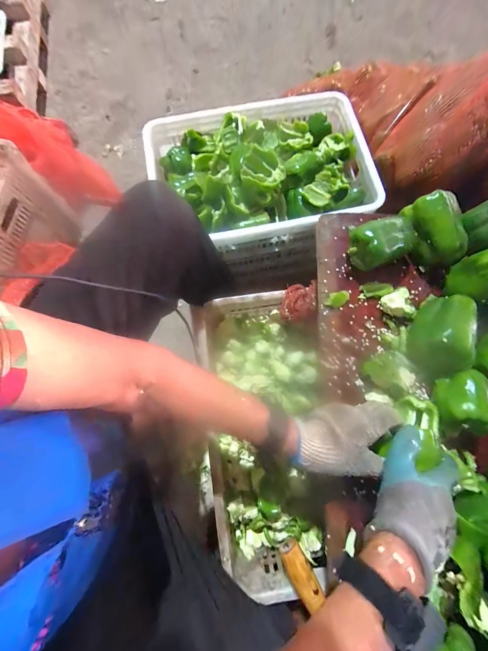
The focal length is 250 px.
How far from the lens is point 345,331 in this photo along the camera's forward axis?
426 mm

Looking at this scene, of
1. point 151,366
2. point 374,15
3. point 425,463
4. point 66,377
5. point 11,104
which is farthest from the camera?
point 374,15

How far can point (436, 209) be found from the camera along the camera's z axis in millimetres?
398

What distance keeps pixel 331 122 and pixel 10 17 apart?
138.9 cm

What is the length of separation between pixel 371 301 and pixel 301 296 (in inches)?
4.92

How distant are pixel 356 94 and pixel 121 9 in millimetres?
1375

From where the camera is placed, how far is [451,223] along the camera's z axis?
397 millimetres

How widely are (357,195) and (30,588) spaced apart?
775 millimetres

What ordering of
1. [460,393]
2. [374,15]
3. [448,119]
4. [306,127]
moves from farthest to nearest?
1. [374,15]
2. [306,127]
3. [448,119]
4. [460,393]

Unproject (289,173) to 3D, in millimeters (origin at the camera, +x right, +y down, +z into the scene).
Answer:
(108, -358, 599)

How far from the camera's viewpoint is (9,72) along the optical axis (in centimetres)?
88.0

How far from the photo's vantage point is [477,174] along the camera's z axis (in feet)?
1.687

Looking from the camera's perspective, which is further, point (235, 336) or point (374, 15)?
point (374, 15)

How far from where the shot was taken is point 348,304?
43.5 cm

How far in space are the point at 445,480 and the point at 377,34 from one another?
70.13 inches

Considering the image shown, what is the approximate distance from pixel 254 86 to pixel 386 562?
5.033ft

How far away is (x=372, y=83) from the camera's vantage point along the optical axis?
0.736 meters

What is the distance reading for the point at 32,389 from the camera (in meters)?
0.179

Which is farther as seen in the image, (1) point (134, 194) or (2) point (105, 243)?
(2) point (105, 243)

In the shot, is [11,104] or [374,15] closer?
[11,104]

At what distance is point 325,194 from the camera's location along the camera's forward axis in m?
0.574

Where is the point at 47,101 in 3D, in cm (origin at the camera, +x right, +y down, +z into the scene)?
(-82.9, -94.5, 107.3)

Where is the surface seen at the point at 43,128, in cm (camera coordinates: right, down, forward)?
(-65.3, -64.5, 83.0)
